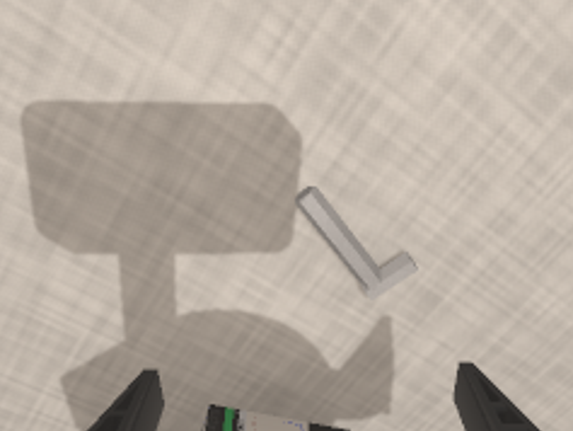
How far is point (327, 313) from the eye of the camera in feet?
0.549

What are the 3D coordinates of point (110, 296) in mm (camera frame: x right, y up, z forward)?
(-55, -26, 163)

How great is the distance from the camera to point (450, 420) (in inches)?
7.33

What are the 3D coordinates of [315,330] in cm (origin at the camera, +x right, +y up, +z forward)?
(1.0, -3.9, 17.0)

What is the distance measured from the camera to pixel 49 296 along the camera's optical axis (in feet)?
0.534

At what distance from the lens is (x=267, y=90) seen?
0.468ft

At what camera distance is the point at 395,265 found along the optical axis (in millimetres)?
156

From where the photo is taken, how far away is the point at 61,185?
5.92 inches

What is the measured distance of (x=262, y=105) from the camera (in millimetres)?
144

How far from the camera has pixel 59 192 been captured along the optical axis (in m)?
0.151

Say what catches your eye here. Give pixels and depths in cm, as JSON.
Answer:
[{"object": "hex key", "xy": [351, 245], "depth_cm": 15.1}]
